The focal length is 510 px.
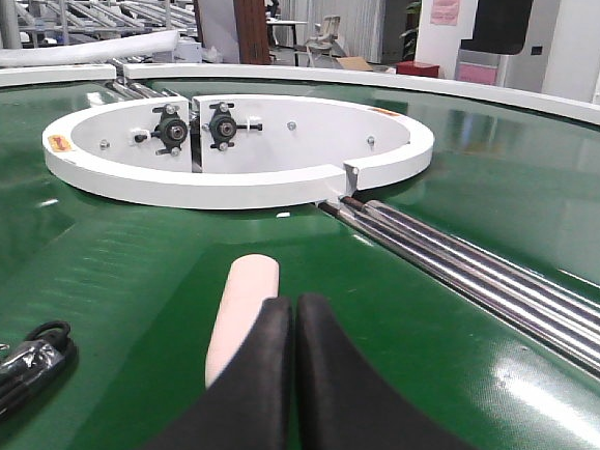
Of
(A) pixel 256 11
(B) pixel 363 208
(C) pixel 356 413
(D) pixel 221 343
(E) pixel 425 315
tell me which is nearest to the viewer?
(C) pixel 356 413

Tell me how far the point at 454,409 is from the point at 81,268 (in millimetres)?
350

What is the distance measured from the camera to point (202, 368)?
1.214 ft

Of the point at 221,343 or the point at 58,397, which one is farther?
the point at 58,397

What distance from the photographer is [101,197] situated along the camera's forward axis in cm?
64.3

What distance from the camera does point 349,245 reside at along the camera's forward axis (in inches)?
22.05

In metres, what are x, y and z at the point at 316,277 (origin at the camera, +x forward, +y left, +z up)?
(0.493, -0.016, -0.050)

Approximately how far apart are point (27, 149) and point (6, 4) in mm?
1868

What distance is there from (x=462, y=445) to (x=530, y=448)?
0.298 m

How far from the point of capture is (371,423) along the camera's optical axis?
7.1 cm

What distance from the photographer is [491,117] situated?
4.019ft

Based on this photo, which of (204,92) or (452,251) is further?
(204,92)

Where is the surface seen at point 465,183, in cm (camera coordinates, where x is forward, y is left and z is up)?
(77.6, -24.9, 6.4)

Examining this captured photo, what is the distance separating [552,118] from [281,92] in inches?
28.01

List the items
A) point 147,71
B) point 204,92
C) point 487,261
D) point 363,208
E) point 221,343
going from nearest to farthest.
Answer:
point 221,343, point 487,261, point 363,208, point 204,92, point 147,71

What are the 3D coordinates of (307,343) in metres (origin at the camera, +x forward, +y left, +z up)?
(0.102, -0.001, -0.023)

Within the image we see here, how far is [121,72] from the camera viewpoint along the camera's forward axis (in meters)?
1.483

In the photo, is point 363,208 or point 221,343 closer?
point 221,343

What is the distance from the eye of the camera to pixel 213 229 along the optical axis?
22.68 inches

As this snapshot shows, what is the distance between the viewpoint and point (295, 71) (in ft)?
5.531

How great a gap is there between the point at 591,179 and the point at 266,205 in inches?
20.83

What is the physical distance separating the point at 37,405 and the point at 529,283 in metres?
0.427

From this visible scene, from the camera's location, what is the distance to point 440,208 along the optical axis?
0.678m
